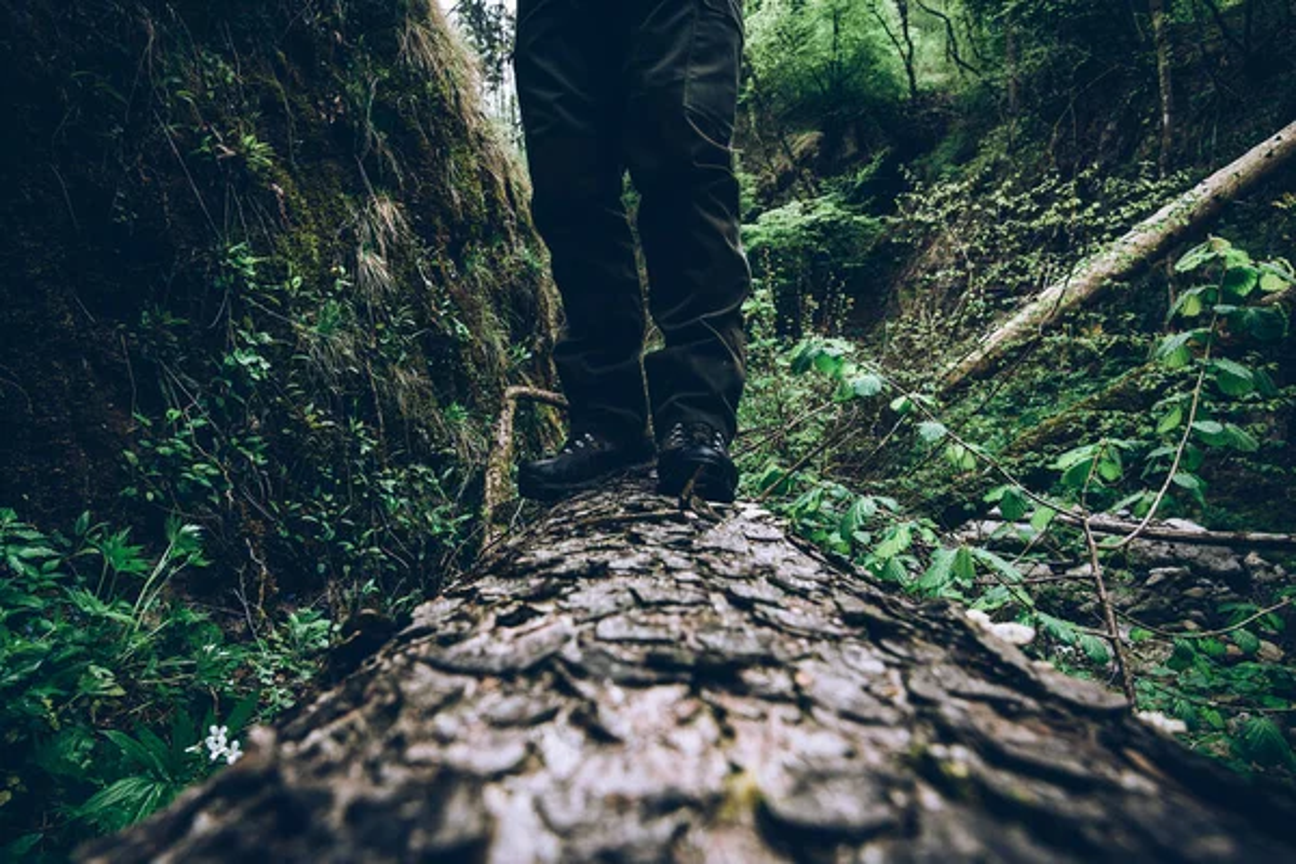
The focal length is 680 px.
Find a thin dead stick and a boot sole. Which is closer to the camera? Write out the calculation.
Thin dead stick: at (1102, 588), depth: about 106.6 cm
Boot sole: at (573, 489), depth: about 123.8 cm
Compare the depths: 106.6 < 123.8
Answer: thin dead stick
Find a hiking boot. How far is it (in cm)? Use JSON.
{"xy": [582, 465], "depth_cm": 127.9}
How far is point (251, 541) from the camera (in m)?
1.490
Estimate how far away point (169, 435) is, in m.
1.414
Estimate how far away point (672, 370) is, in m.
1.226
